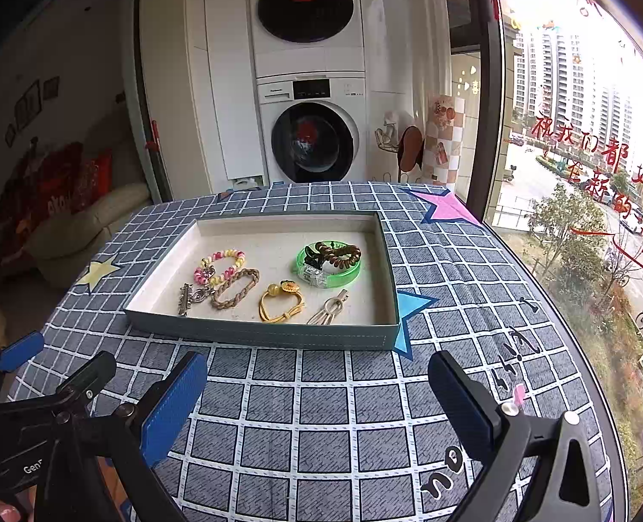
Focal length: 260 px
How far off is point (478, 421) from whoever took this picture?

around 59 millimetres

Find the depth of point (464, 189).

around 1256 millimetres

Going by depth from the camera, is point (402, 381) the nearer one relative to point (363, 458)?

no

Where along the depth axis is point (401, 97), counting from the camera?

around 1244 millimetres

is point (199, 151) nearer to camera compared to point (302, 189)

no

